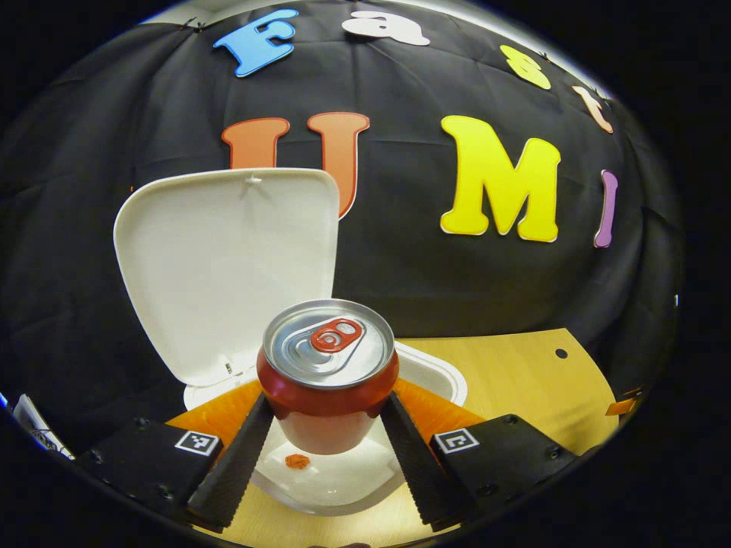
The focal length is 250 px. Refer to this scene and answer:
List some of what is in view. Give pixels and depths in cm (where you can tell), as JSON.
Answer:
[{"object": "small orange scrap", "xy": [298, 460]}, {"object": "open garbage bin", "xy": [431, 373], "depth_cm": 21.1}, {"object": "pop can", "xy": [327, 373], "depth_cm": 8.7}]

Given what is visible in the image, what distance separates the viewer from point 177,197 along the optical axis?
9.5 cm

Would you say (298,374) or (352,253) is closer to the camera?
(298,374)

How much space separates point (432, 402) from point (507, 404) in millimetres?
505

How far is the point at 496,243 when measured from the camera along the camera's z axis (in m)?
0.498

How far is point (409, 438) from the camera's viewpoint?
3.05 inches

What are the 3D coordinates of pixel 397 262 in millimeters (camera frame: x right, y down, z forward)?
(70, -27, 516)

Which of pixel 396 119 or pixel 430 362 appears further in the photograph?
pixel 396 119

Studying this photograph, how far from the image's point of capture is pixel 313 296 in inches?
9.45

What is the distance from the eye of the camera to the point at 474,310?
1.932ft

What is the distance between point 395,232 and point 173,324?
434 mm

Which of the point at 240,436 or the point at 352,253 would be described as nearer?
the point at 240,436

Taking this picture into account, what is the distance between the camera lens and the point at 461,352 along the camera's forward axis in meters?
0.600

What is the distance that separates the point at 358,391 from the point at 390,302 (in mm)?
473

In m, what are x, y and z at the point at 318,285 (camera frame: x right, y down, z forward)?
(-0.047, 0.013, 0.240)

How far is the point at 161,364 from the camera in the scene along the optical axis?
477mm

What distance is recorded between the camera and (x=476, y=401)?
0.435 metres

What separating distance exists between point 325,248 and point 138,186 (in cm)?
60.6
